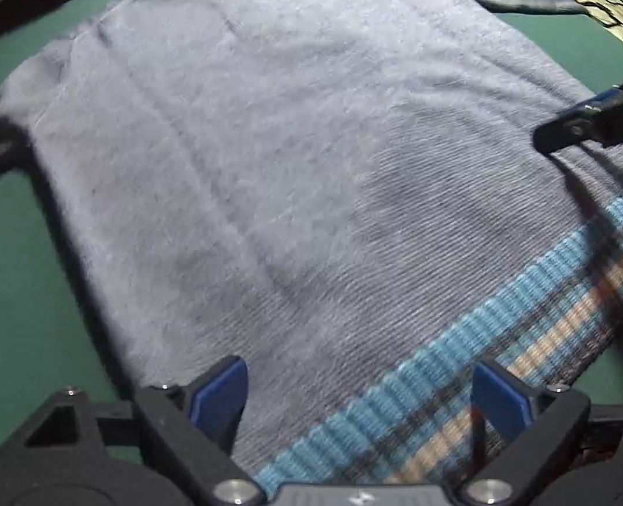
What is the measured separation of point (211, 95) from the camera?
0.252 m

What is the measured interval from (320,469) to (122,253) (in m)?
0.129

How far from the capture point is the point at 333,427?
0.482 feet

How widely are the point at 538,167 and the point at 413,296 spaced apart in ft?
0.389

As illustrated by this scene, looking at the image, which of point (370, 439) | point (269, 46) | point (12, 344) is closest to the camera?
point (370, 439)

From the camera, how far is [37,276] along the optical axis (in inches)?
7.64

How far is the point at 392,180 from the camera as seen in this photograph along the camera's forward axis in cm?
21.0

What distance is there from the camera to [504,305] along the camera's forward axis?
0.574ft

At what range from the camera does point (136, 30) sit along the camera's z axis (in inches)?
12.03

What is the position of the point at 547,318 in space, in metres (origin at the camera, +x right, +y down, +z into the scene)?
(0.105, 0.030, 0.172)

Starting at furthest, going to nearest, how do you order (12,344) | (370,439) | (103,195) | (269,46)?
(269,46), (103,195), (12,344), (370,439)

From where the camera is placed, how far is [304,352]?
0.164 m

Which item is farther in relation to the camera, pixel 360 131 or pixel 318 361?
pixel 360 131

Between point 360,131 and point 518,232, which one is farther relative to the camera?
point 360,131

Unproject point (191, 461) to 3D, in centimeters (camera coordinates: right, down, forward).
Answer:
(-2.3, 3.8, 7.1)

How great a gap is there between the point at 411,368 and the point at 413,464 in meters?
0.037

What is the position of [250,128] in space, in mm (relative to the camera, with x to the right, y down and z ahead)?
(-35, -69, 235)

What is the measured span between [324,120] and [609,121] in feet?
0.503

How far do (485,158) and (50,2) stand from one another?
48.6 centimetres

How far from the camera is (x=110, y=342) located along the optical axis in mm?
170

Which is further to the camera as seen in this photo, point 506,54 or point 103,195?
point 506,54

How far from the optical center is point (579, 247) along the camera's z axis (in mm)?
192

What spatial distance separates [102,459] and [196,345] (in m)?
0.102
